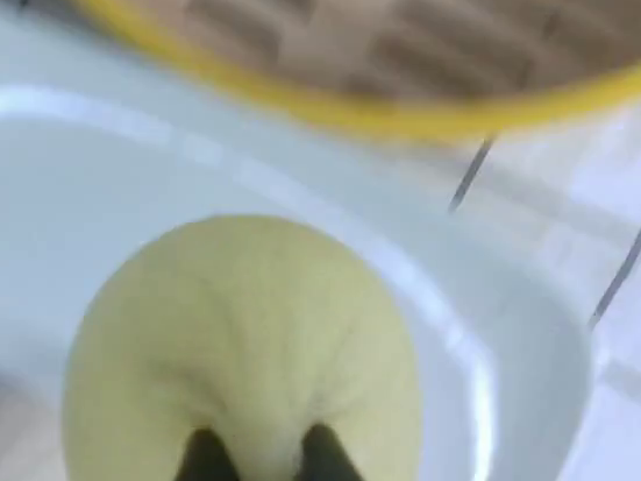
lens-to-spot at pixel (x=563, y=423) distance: 30.4 cm
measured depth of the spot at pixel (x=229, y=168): 30.9 cm
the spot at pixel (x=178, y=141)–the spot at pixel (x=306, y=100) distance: 6.1 cm
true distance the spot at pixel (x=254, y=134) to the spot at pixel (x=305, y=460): 21.1 cm
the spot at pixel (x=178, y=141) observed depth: 31.0 cm
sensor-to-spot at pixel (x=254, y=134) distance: 30.8 cm
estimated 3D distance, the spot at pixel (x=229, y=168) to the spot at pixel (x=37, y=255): 6.6 cm
